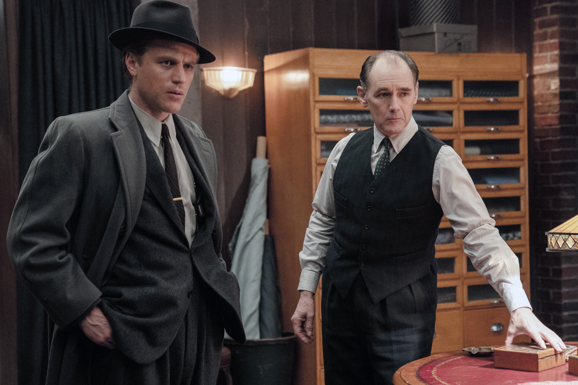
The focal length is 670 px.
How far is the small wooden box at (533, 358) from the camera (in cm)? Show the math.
Opposite edges: (493, 353), (565, 361)
Actual size: about 18.8 cm
Apparent size = sqrt((565 - 493)^2 + (361 - 353)^2) = 72 px
Depth = focal length * actual size / apparent size = 670 * 18.8 / 72 = 174.9 cm
